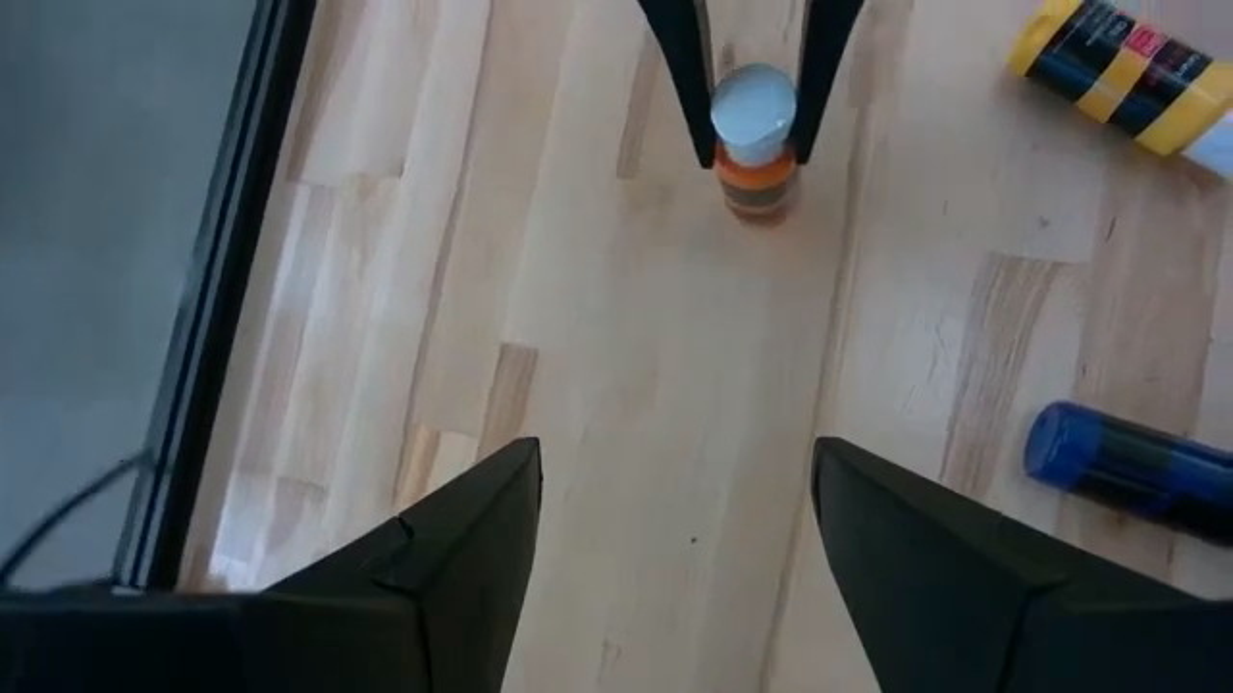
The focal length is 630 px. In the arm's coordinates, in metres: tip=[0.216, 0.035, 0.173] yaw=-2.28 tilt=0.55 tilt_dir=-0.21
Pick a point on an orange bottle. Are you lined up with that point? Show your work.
Orange bottle: pixel (756, 95)
Where the gripper would land: (761, 443)
Gap right in the picture ≈ 0.010 m
Gap up in the picture ≈ 0.109 m
Picture right, in the arm's axes = (cos(yaw), sin(yaw)) = (cos(-2.28), sin(-2.28)) = (-0.651, -0.759)
Picture up, in the arm's axes = (-sin(yaw), cos(yaw)) = (0.759, -0.651)
Move = gap right * picture right + gap up * picture up = 0.010 * (-0.651, -0.759) + 0.109 * (0.759, -0.651) = (0.076, -0.079) m
Goal = tip + move = (0.216, 0.035) + (0.076, -0.079) = (0.292, -0.044) m
Length of the move = sqrt(0.076^2 + (-0.079)^2) = 0.110 m
Lined up (within 0.02 m)? 0.110 >= 0.02, so no
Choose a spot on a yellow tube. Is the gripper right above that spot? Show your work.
Yellow tube: pixel (1149, 85)
Where the gripper would land: (761, 443)
Gap right in the picture ≈ 0.152 m
Gap up in the picture ≈ 0.136 m
Picture right, in the arm's axes = (cos(yaw), sin(yaw)) = (cos(-2.28), sin(-2.28)) = (-0.651, -0.759)
Picture up, in the arm's axes = (-sin(yaw), cos(yaw)) = (0.759, -0.651)
Move = gap right * picture right + gap up * picture up = 0.152 * (-0.651, -0.759) + 0.136 * (0.759, -0.651) = (0.004, -0.204) m
Goal = tip + move = (0.216, 0.035) + (0.004, -0.204) = (0.220, -0.169) m
Length of the move = sqrt(0.004^2 + (-0.204)^2) = 0.204 m
Lined up (within 0.02 m)? 0.204 >= 0.02, so no
